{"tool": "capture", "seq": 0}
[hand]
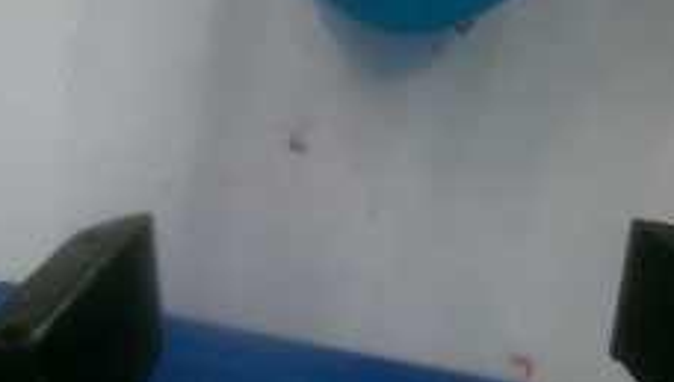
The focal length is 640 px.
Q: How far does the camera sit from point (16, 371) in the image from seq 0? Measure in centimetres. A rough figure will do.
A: Approximately 7 centimetres.
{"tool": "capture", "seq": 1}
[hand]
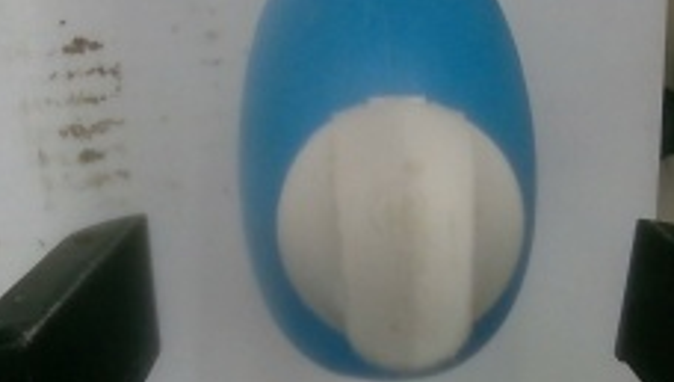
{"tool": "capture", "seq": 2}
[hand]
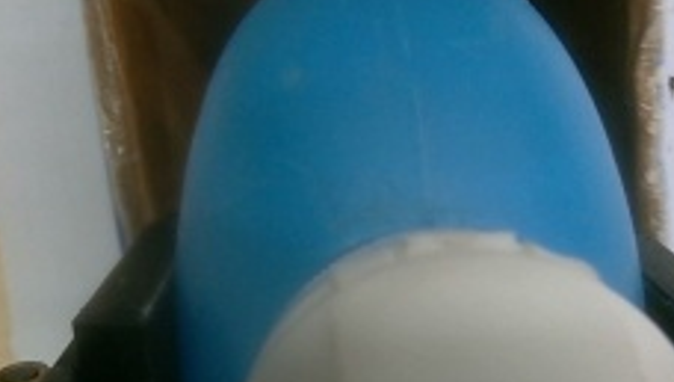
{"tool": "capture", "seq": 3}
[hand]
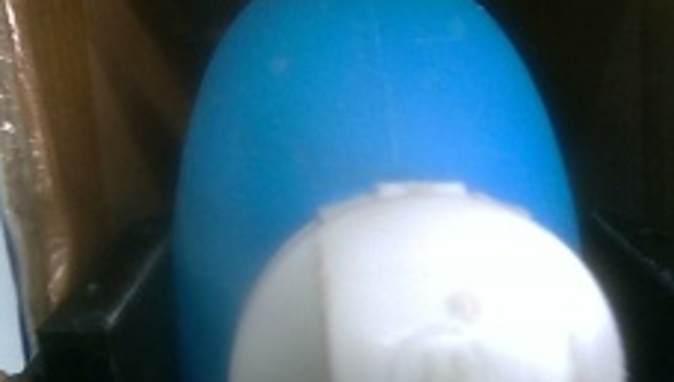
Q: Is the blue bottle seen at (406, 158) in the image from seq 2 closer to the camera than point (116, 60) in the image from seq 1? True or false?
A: True.
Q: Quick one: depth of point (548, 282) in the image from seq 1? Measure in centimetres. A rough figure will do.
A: Approximately 27 centimetres.
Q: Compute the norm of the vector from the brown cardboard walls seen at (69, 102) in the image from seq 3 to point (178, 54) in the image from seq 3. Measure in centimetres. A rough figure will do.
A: Approximately 8 centimetres.
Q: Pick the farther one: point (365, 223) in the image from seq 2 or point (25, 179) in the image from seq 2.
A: Point (25, 179) in the image from seq 2.
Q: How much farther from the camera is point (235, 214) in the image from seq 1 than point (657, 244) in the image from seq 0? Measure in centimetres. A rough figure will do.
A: 18 centimetres.
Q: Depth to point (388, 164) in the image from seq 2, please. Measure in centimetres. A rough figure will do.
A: Approximately 7 centimetres.
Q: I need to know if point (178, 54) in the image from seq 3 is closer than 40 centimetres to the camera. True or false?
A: True.
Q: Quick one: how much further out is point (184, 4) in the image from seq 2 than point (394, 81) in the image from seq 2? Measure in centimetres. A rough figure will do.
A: Approximately 9 centimetres.
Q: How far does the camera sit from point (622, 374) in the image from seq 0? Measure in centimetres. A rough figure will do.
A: Approximately 27 centimetres.
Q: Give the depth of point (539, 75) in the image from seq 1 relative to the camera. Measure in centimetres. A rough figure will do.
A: Approximately 27 centimetres.
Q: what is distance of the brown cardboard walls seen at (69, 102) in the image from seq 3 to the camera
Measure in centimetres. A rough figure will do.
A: Approximately 9 centimetres.
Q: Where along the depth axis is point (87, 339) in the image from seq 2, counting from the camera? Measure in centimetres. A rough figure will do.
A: Approximately 7 centimetres.
